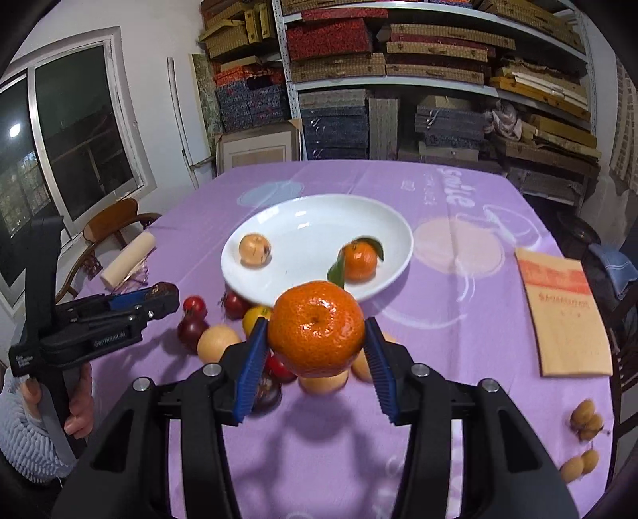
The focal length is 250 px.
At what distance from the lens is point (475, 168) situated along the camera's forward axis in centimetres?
106.7

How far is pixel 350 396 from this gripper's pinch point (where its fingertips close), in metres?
0.105

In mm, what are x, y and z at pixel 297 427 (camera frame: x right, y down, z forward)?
(-15, 139, 173)

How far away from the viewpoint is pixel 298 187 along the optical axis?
568mm

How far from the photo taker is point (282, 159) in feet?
4.518

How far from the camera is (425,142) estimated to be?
1.110m

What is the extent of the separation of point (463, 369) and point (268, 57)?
6.873 feet

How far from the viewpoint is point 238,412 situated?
0.060 meters

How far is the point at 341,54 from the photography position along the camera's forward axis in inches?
36.28

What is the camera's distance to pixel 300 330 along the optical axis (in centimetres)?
10.0

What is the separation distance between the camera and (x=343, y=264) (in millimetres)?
260

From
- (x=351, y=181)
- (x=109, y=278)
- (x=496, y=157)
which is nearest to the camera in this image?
(x=109, y=278)

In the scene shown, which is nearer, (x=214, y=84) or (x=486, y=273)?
(x=486, y=273)

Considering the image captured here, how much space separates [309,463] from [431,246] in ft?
1.035

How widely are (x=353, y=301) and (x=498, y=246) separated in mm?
339

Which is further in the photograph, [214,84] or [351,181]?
[214,84]

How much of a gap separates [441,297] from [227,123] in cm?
180.2

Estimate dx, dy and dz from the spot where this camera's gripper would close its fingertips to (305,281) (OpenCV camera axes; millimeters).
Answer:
(-13, -14, 169)

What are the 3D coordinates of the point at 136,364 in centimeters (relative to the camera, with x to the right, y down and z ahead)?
(-22.6, 12.8, 22.9)

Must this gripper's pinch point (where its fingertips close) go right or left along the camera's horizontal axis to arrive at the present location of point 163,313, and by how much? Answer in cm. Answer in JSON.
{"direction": "left", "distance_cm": 12.1}

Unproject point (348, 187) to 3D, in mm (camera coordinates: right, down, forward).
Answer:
(75, -171, 534)

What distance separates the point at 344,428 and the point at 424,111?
4.540ft

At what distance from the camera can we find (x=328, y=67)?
1.009 m

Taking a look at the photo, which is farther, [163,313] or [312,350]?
[163,313]

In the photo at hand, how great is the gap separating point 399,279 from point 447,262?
3.12 inches

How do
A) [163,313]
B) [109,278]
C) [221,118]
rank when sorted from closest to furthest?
1. [163,313]
2. [109,278]
3. [221,118]

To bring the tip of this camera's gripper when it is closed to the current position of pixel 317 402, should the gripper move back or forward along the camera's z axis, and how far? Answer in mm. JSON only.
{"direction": "forward", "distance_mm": 61}
